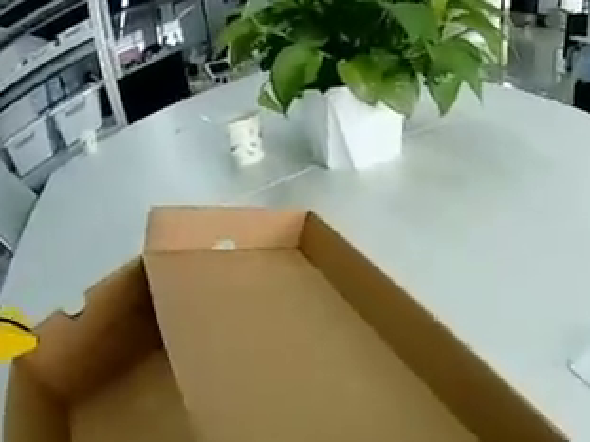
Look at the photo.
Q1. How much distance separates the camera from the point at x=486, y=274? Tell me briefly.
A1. Estimated at 0.330 metres.

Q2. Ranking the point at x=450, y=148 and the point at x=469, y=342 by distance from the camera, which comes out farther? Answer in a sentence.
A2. My answer is the point at x=450, y=148.

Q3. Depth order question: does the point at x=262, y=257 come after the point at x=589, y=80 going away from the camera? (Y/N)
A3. N

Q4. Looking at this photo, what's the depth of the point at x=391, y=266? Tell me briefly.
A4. Approximately 0.369 metres.

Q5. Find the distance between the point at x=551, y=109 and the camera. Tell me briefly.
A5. Approximately 0.716 metres.

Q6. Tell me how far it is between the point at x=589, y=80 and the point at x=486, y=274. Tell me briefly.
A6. Roughly 4.080 metres.

